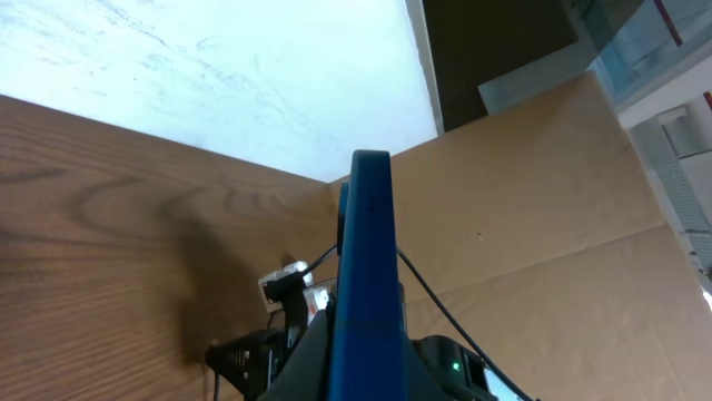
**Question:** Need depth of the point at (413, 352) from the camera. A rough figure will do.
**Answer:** Around 7 cm

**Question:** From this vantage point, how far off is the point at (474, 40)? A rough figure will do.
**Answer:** Around 83 cm

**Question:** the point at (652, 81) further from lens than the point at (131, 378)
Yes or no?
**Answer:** Yes

